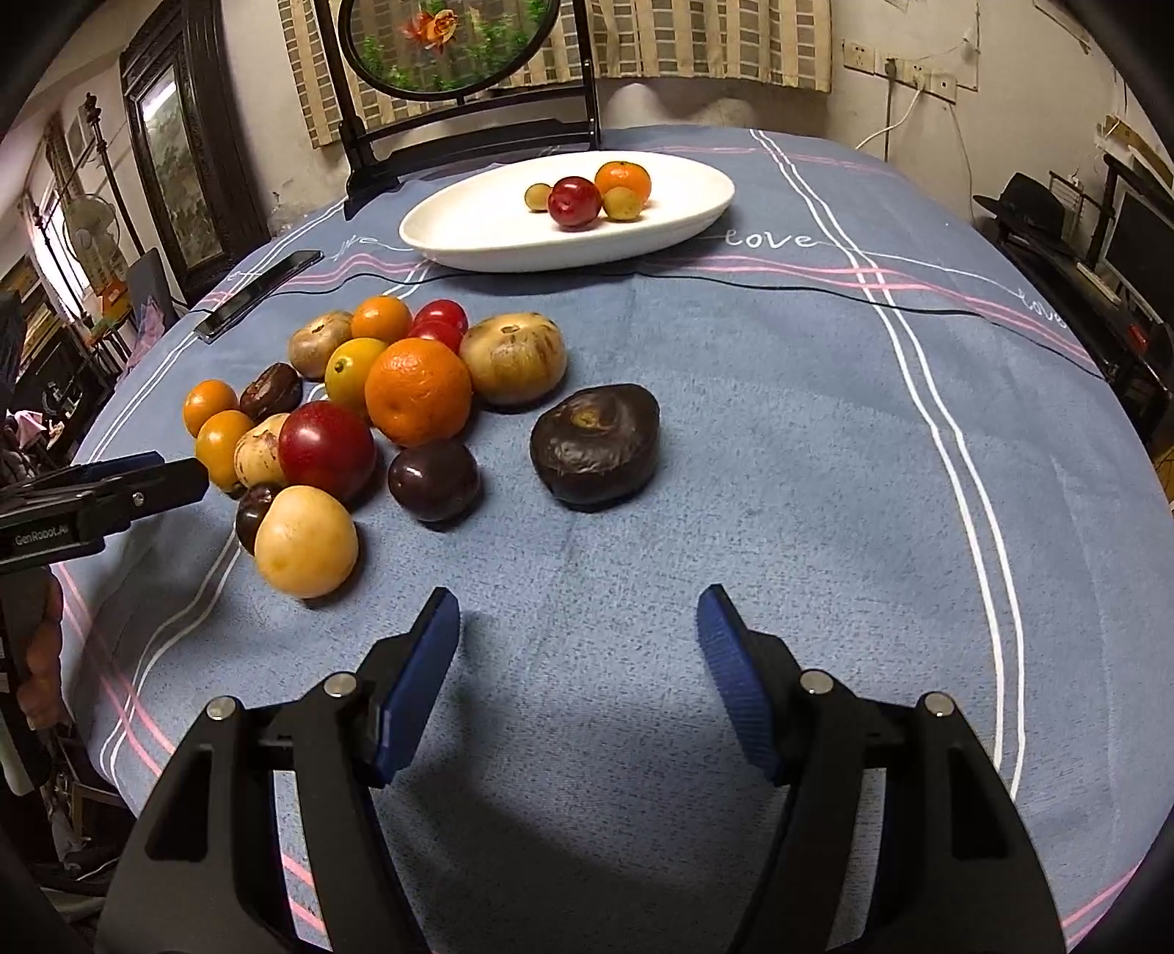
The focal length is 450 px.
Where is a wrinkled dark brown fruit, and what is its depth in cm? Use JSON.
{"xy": [595, 444], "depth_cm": 14.2}
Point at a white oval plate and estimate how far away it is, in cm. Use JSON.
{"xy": [476, 227], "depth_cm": 32.6}
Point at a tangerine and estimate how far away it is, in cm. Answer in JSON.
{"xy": [624, 177], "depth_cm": 28.5}
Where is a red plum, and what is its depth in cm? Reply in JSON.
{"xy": [574, 202], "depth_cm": 26.9}
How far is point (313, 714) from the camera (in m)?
0.061
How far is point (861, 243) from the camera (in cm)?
24.7
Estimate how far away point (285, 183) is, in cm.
110.2
